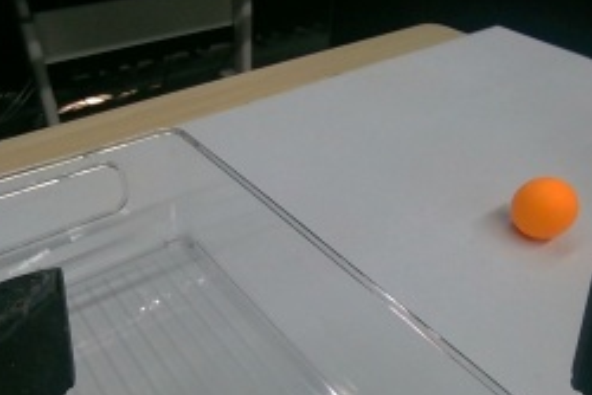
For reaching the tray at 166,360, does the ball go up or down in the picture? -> down
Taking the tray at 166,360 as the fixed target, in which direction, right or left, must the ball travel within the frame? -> left
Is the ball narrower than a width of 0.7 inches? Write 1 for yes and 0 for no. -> 0
